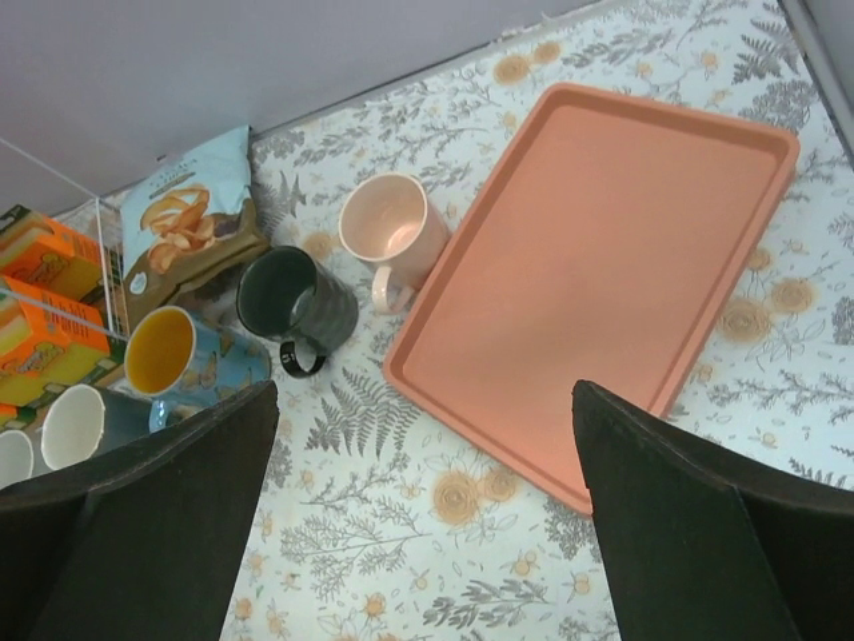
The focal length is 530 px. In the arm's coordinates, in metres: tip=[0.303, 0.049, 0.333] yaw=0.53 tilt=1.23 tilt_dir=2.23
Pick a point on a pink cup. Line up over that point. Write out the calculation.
Pink cup: pixel (392, 227)
Spot straight below the gripper: (563, 467)
Error right in the image ≈ -0.143 m
Error up in the image ≈ 0.233 m
Image right, in the arm's axes = (cos(yaw), sin(yaw)) = (cos(0.53), sin(0.53)) = (0.863, 0.506)
Image up, in the arm's axes = (-sin(yaw), cos(yaw)) = (-0.506, 0.863)
Move = error right × image right + error up × image up = -0.143 × (0.863, 0.506) + 0.233 × (-0.506, 0.863) = (-0.241, 0.129) m
New position = tip + move = (0.303, 0.049) + (-0.241, 0.129) = (0.062, 0.178) m
Length of the move = √((-0.241)² + 0.129²) = 0.273 m
Lined up already (within 0.02 m)? 0.273 ≥ 0.02, so no
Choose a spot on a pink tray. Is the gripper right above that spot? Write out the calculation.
Pink tray: pixel (591, 266)
Spot straight below the gripper: (563, 467)
Error right in the image ≈ 0.040 m
Error up in the image ≈ 0.170 m
Image right, in the arm's axes = (cos(yaw), sin(yaw)) = (cos(0.53), sin(0.53)) = (0.863, 0.506)
Image up, in the arm's axes = (-sin(yaw), cos(yaw)) = (-0.506, 0.863)
Move = error right × image right + error up × image up = 0.040 × (0.863, 0.506) + 0.170 × (-0.506, 0.863) = (-0.052, 0.167) m
New position = tip + move = (0.303, 0.049) + (-0.052, 0.167) = (0.251, 0.216) m
Length of the move = √((-0.052)² + 0.167²) = 0.175 m
Lined up (within 0.02 m)? 0.175 ≥ 0.02, so no
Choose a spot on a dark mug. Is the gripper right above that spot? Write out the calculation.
Dark mug: pixel (291, 301)
Spot straight below the gripper: (563, 467)
Error right in the image ≈ -0.257 m
Error up in the image ≈ 0.171 m
Image right, in the arm's axes = (cos(yaw), sin(yaw)) = (cos(0.53), sin(0.53)) = (0.863, 0.506)
Image up, in the arm's axes = (-sin(yaw), cos(yaw)) = (-0.506, 0.863)
Move = error right × image right + error up × image up = -0.257 × (0.863, 0.506) + 0.171 × (-0.506, 0.863) = (-0.308, 0.018) m
New position = tip + move = (0.303, 0.049) + (-0.308, 0.018) = (-0.005, 0.067) m
Length of the move = √((-0.308)² + 0.018²) = 0.309 m
Lined up (within 0.02 m)? 0.309 ≥ 0.02, so no
